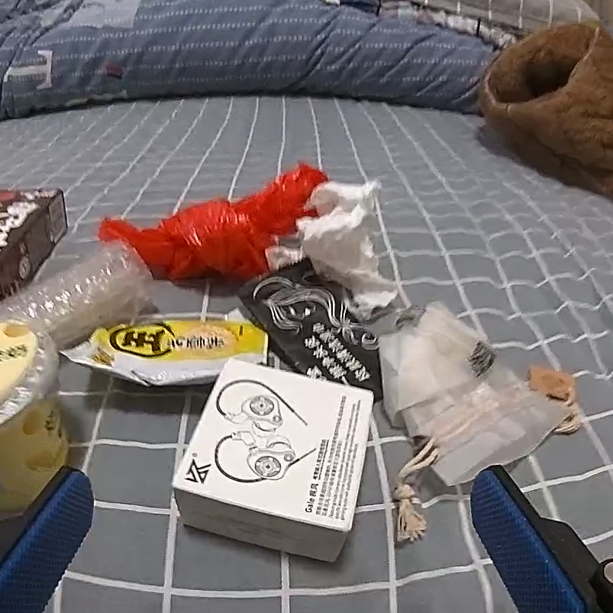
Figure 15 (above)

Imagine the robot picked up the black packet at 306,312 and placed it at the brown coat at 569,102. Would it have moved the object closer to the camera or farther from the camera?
farther

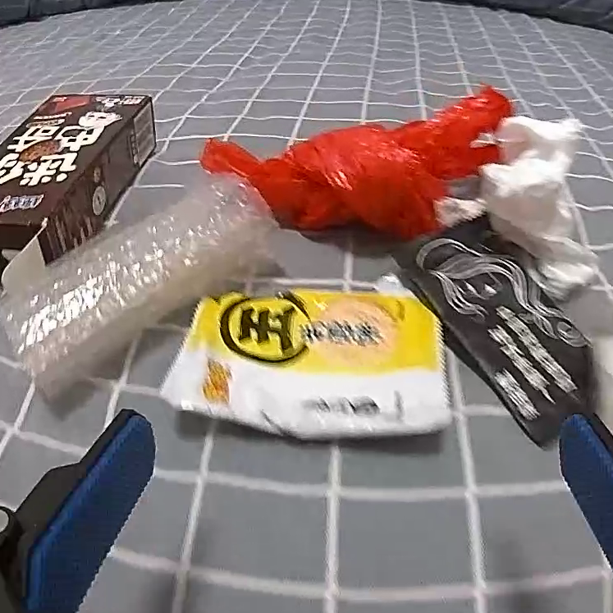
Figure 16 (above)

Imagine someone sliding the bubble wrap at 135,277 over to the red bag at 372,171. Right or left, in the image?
right

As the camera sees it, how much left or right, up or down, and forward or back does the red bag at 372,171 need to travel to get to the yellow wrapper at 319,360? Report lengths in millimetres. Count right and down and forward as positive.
[-23, +86, -33]

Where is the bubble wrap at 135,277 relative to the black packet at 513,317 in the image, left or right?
left

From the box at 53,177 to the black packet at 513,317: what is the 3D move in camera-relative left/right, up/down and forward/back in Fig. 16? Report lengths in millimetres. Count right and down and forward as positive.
[+244, +75, -12]

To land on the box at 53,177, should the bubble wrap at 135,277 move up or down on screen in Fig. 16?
up

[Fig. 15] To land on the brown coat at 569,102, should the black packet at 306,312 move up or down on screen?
up

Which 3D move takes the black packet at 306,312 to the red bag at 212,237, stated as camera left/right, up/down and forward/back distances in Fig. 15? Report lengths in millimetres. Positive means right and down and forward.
[-61, -51, +1]

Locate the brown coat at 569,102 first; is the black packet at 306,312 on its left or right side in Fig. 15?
left

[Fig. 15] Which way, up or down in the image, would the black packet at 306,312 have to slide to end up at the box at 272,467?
down

